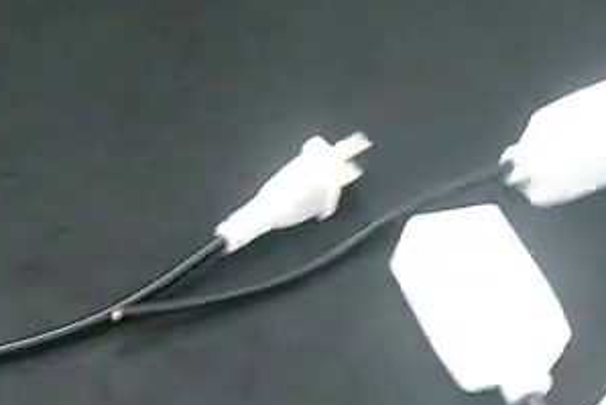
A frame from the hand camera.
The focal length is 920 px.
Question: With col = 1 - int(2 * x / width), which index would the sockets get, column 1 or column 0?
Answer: column 0

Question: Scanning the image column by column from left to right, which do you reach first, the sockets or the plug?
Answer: the plug

